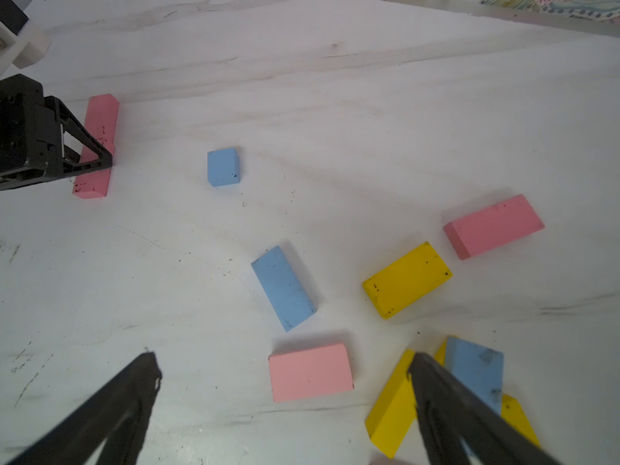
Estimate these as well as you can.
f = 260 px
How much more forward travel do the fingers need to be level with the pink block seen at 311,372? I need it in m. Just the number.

0.065

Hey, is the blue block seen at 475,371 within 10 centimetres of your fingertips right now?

no

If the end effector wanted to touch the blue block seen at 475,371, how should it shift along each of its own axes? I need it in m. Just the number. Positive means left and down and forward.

(-0.124, 0.066, 0.048)

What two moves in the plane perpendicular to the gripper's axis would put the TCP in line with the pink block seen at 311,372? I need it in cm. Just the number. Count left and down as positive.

(-2.2, 9.2)

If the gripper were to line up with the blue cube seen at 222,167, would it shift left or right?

left

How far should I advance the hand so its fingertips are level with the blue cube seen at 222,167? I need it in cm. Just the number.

19.1

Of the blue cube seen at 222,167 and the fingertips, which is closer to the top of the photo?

the blue cube seen at 222,167

